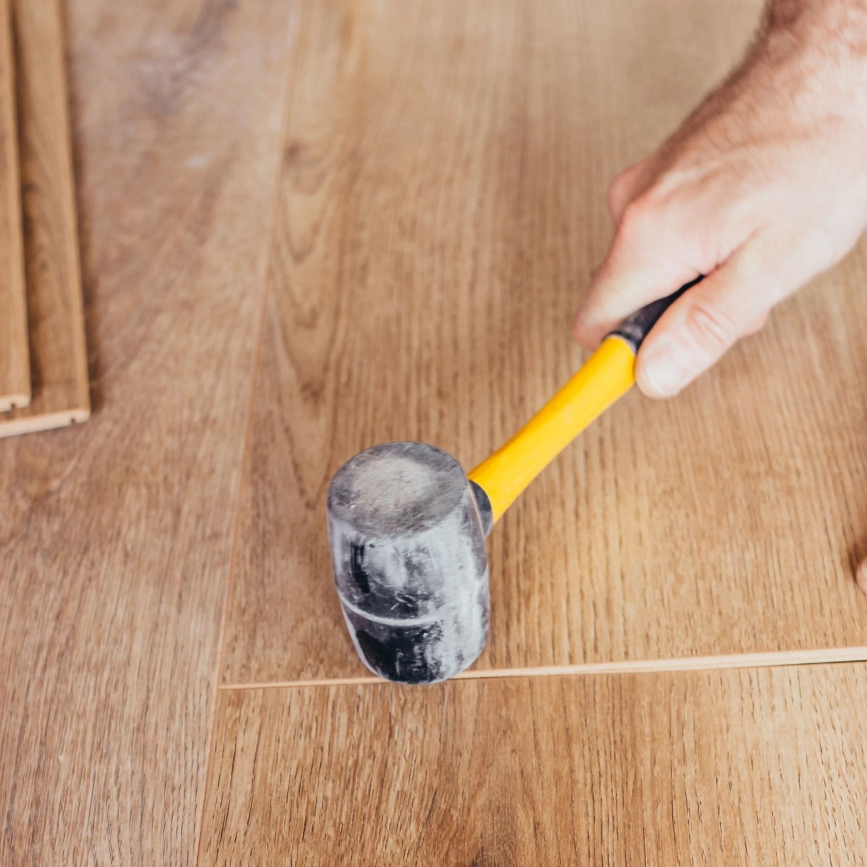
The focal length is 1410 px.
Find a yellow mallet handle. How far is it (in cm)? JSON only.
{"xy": [567, 411], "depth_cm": 46.5}
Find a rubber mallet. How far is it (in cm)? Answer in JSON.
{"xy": [453, 521], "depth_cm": 40.7}
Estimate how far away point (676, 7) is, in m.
0.681
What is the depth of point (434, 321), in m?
0.560
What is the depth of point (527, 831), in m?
0.446
